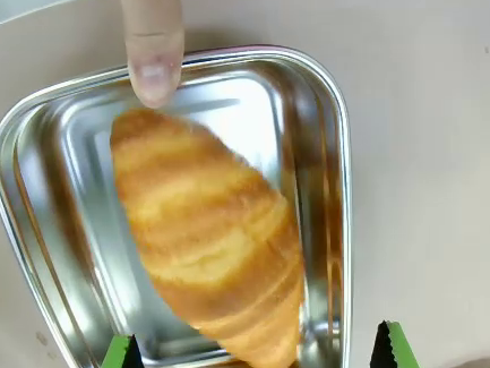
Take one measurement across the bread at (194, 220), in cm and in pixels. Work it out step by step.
Physical size ≈ 12.0 cm
Endpoints: (111, 136), (299, 325)
Size in pixels = √((299 - 111)² + (325 - 136)²) = 267 px
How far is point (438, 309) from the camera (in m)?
0.257
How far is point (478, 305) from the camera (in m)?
0.261
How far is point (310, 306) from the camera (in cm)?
22.5
